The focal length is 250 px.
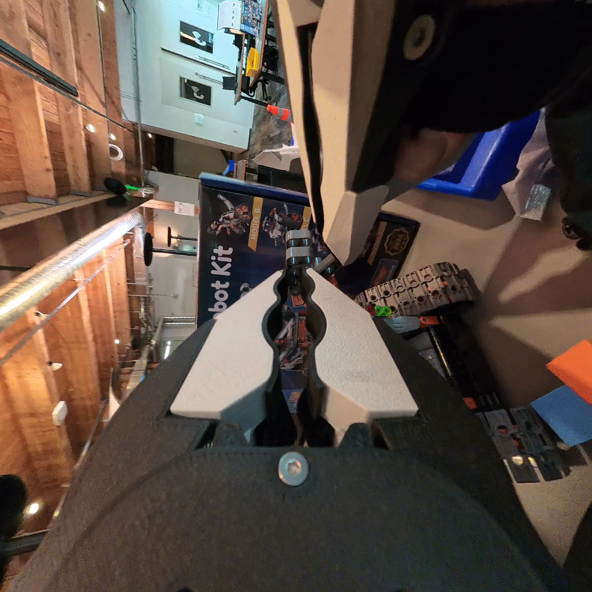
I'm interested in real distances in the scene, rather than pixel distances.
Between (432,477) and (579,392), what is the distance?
159 mm

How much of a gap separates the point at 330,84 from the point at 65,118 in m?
5.758

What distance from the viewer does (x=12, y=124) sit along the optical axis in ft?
9.731

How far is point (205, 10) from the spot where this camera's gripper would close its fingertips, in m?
7.649

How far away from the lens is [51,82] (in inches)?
119.26

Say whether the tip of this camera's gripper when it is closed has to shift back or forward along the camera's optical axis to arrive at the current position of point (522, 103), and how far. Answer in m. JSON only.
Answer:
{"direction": "back", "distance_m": 0.095}

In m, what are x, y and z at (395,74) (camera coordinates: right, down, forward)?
(0.019, -0.043, 0.048)

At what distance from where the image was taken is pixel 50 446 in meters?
3.583

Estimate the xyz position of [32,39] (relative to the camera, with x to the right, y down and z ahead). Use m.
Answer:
(-3.183, -3.101, 3.000)

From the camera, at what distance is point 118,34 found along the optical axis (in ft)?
15.645

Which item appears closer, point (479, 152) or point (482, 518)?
point (482, 518)

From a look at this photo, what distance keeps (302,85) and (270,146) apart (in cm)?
539.8

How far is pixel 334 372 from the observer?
7.3 centimetres

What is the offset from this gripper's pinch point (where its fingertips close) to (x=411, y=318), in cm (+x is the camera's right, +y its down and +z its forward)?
(9.5, 3.4, 5.3)

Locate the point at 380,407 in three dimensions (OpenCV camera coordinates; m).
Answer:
(0.022, 0.029, 0.064)

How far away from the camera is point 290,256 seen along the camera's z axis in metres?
0.133

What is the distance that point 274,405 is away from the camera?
2.93 inches

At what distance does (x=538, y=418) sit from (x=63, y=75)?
580.6 cm

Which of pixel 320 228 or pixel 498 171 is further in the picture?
pixel 498 171

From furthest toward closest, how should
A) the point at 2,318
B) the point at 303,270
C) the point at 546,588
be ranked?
the point at 2,318, the point at 303,270, the point at 546,588

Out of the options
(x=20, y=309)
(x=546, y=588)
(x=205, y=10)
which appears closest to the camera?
(x=546, y=588)

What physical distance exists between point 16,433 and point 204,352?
518.0 centimetres

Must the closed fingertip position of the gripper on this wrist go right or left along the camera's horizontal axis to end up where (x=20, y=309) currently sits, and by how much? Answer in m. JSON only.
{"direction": "left", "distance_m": 2.261}

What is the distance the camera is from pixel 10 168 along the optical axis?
9.798 ft

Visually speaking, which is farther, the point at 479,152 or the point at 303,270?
the point at 479,152

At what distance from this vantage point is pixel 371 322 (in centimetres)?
9.3

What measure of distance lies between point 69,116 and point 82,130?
0.201 metres
